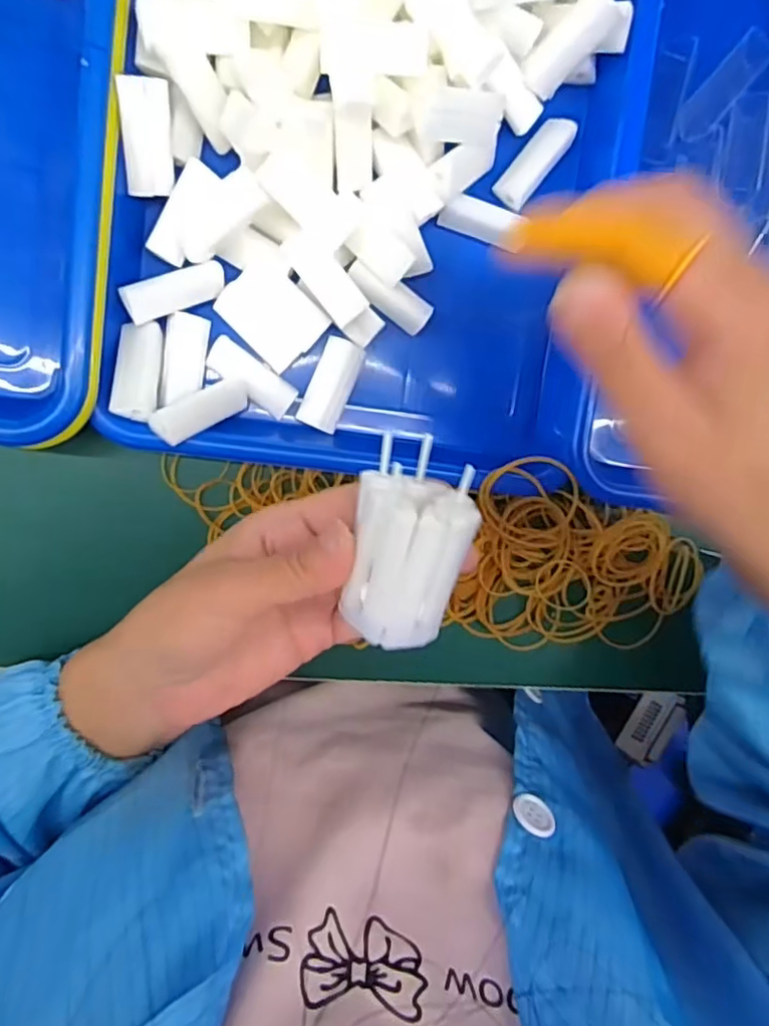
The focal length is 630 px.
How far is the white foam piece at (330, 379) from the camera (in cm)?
31.8
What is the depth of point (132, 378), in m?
0.285
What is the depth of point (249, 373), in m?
0.305
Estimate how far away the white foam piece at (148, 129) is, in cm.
27.8
